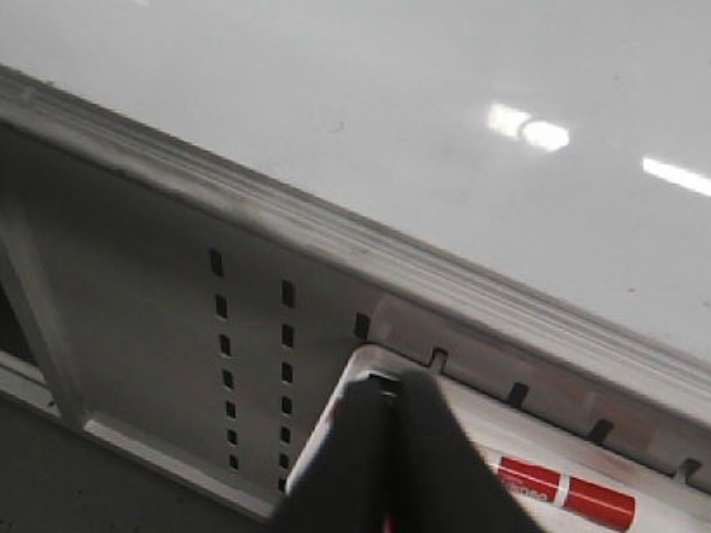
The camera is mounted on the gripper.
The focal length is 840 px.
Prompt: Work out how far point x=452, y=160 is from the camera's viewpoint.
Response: Depth: 0.268 m.

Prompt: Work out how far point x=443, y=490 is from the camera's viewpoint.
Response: Depth: 0.085 m.

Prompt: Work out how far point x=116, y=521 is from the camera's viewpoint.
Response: Depth: 1.081 m.

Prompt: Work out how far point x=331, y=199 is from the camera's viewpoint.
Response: Depth: 0.281 m.

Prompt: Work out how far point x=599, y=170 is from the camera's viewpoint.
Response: Depth: 0.256 m.

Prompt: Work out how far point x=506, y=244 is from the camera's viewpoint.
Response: Depth: 0.268 m.

